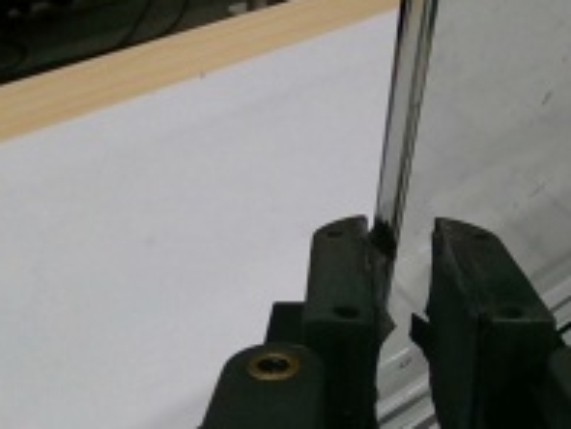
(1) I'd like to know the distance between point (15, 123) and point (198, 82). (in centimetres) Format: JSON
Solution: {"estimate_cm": 11}
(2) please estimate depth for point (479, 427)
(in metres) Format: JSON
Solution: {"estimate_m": 0.07}
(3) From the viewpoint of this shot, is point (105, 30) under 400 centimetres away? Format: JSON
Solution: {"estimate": true}
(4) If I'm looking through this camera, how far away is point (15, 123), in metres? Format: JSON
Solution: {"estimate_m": 0.38}
